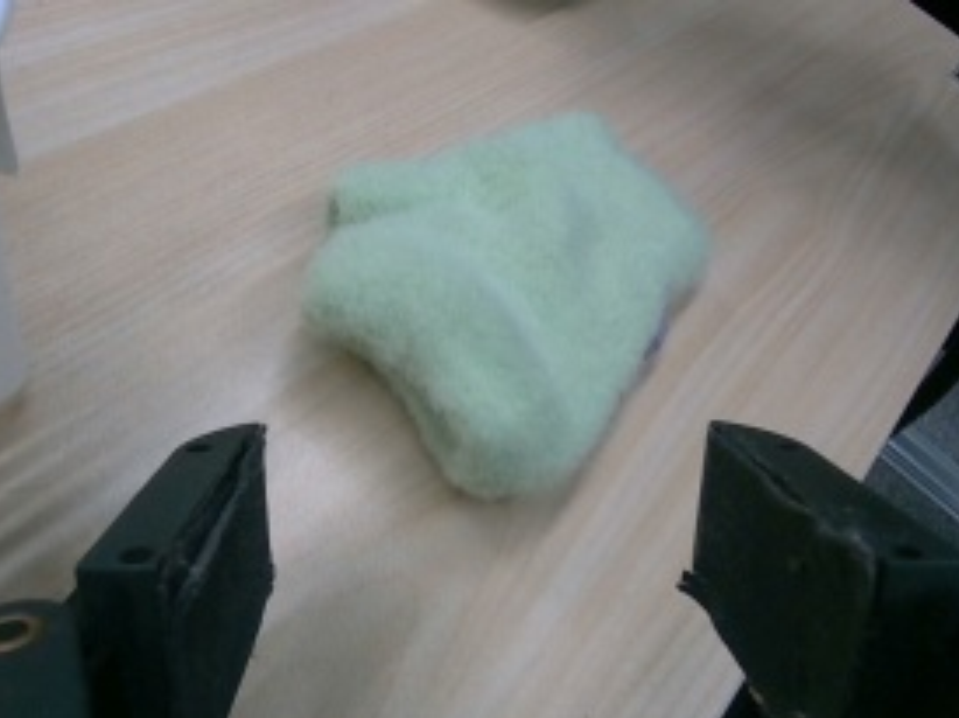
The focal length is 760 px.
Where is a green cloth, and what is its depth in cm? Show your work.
Location: (505, 267)
Edges: (387, 161), (622, 397)
Size in the image = sqrt((622 - 387)^2 + (397 - 161)^2) = 333 px
Physical size ≈ 7.7 cm
Depth = focal length * physical size / size in the image = 760 * 7.7 / 333 = 17.6 cm
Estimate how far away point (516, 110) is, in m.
0.23
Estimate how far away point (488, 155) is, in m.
0.18
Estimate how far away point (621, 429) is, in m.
0.18
